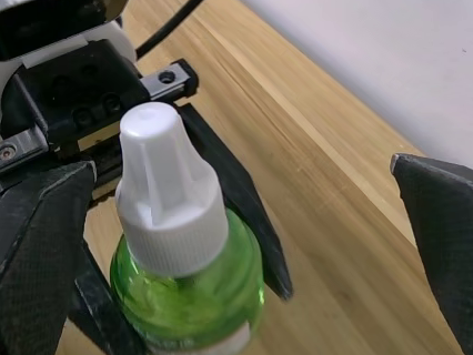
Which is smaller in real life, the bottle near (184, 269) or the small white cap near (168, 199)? small white cap
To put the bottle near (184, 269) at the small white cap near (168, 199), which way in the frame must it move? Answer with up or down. up
